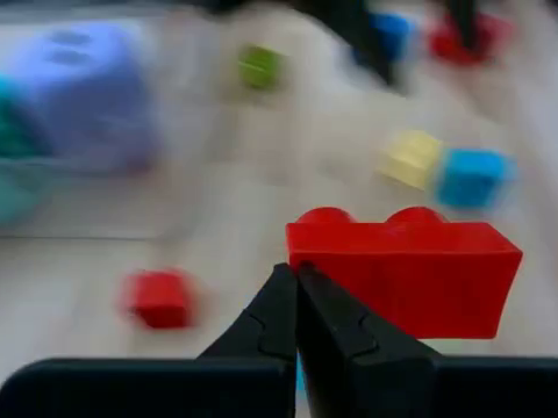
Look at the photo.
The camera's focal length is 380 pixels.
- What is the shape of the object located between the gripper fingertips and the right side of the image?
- It is a rectangular block with two rounded studs on top.
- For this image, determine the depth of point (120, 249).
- 24.4 cm
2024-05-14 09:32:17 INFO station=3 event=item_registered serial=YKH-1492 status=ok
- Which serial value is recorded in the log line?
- The recorded serial value is YKH-1492.
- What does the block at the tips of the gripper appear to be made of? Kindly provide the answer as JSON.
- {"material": "plastic"}
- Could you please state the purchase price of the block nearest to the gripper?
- The price of the block cannot be determined from the photograph.
